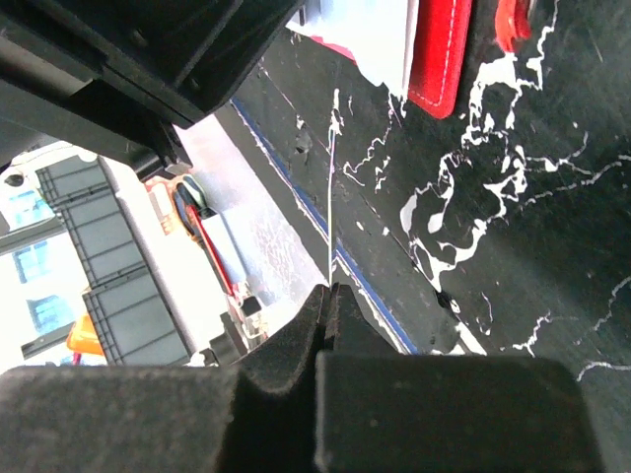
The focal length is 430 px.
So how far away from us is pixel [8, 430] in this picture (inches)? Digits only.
1.2

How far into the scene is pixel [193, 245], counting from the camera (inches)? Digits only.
32.2

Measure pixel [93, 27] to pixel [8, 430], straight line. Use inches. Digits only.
4.1

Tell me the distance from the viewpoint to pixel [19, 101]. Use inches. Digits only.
4.1

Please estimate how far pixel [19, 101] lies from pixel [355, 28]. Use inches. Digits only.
4.2

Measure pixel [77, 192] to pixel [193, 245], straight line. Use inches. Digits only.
84.8

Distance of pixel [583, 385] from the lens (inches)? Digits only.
5.5

